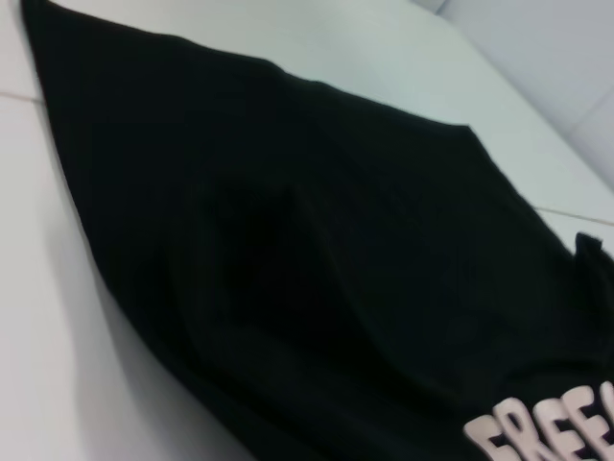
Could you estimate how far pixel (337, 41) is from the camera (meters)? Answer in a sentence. The distance from the camera to pixel (337, 41) is 0.72 m.
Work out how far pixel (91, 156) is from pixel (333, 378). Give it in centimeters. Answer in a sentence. The Euclidean distance from pixel (91, 156) to pixel (333, 378) measures 18 cm.
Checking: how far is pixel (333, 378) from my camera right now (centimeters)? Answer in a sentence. Pixel (333, 378) appears at a camera distance of 29 cm.
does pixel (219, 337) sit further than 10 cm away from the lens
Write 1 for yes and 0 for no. 1
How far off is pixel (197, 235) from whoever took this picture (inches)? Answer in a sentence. The depth of pixel (197, 235) is 12 in.
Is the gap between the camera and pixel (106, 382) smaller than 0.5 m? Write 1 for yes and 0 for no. 1
